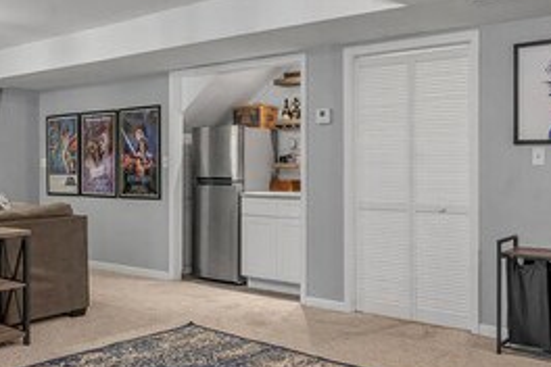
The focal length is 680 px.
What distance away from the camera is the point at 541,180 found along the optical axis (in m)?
4.44

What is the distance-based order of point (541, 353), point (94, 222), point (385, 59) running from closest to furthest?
point (541, 353)
point (385, 59)
point (94, 222)

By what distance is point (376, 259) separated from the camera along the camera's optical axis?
523 cm

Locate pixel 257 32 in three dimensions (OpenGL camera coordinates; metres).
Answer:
(-0.13, 1.06, -4.72)

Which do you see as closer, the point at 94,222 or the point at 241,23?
the point at 241,23

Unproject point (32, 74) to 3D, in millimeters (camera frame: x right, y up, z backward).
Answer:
(-2437, 1097, -6551)

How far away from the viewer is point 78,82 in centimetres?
718

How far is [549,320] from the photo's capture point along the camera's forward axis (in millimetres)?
4153

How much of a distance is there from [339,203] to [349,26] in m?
1.44

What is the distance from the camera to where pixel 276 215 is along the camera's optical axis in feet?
20.0

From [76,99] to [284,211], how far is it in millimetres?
3049

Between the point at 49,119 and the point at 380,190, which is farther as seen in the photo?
the point at 49,119

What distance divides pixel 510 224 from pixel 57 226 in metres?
3.12

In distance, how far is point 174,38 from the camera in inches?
205

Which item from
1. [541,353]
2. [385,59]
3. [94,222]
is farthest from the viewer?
[94,222]

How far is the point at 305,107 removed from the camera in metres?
5.49

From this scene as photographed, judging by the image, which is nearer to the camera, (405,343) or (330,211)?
(405,343)

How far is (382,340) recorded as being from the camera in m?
4.45

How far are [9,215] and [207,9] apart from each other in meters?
2.07

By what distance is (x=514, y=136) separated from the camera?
452cm

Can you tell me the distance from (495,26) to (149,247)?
3.93 metres

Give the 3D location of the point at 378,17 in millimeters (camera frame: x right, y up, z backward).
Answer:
(633, 1041, -4288)

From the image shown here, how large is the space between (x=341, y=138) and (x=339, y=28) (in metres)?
1.02
